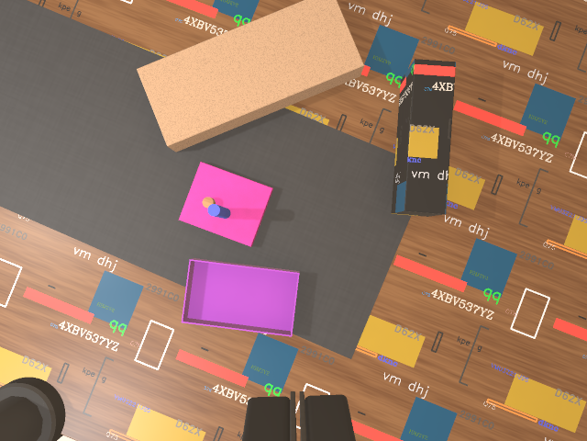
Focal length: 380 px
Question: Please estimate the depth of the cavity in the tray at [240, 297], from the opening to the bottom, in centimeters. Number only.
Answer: 1.8

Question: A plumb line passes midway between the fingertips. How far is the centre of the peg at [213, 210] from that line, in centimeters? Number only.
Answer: 10.9

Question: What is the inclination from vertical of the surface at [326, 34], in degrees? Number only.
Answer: 90

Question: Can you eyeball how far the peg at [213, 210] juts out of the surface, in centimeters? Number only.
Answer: 6.0

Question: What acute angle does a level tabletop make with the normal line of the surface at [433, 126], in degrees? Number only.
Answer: 90

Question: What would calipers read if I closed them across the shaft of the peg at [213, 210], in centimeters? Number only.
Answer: 1.3

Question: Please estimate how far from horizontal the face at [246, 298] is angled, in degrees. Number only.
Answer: 0

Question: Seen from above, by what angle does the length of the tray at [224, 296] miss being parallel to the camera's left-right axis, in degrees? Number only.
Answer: 7

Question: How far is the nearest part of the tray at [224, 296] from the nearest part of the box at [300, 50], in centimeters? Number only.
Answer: 12.9

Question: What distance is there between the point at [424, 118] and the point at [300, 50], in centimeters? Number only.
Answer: 15.8

